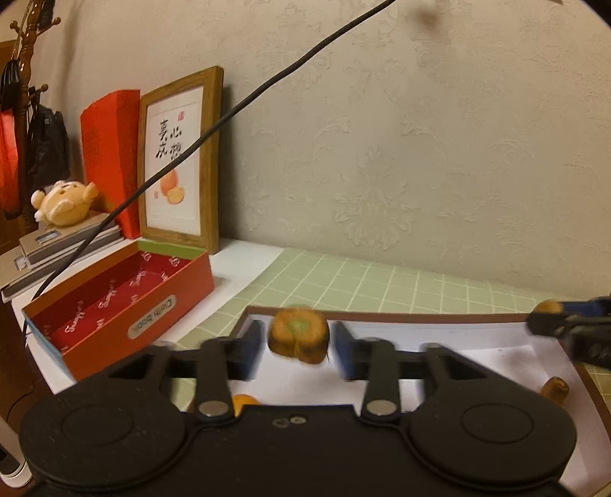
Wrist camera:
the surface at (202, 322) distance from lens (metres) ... 0.325
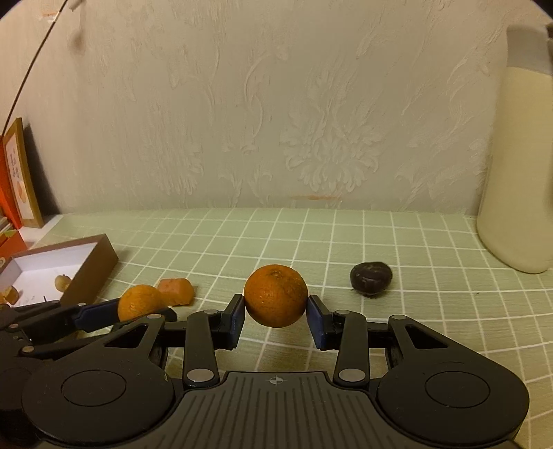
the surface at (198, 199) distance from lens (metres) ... 0.438
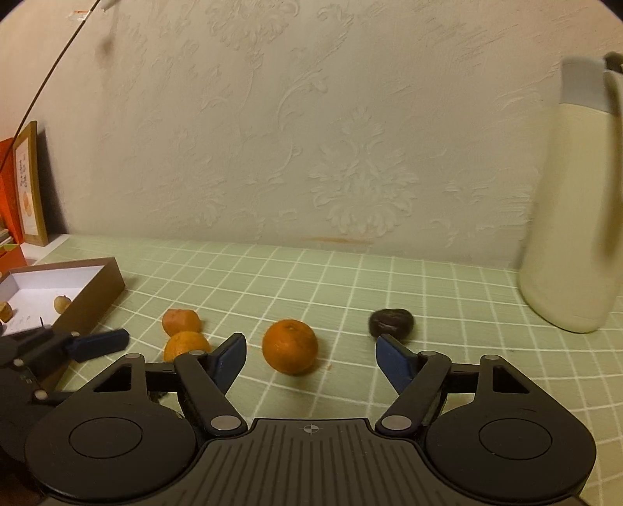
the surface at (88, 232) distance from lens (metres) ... 0.566
